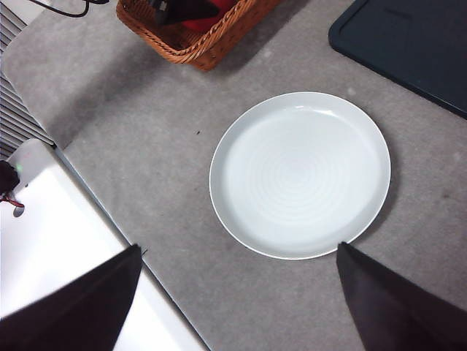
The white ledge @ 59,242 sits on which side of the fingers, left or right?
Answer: left
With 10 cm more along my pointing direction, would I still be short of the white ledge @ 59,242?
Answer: yes
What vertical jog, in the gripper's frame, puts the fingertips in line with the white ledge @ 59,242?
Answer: 16.6 cm down
